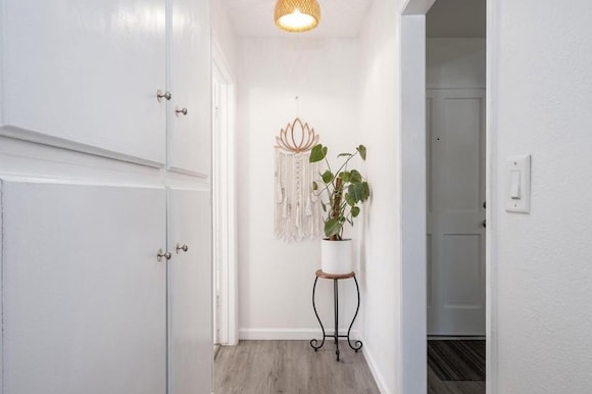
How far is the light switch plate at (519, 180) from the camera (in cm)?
83.6
